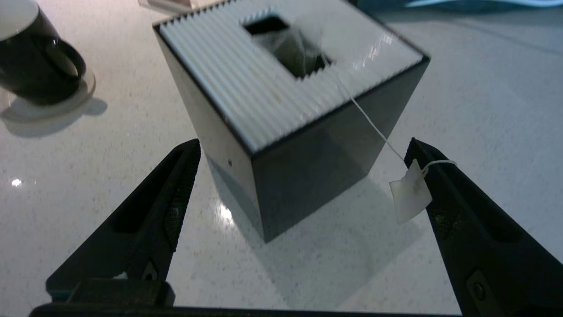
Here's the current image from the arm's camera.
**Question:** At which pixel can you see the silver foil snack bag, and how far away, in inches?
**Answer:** Not in this picture.

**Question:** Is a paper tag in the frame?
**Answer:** Yes.

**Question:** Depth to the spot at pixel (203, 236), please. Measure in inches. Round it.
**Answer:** Around 11 inches.

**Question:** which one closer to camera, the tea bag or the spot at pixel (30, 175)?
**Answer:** The tea bag.

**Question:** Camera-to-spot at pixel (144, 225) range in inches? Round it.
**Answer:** Around 3 inches.

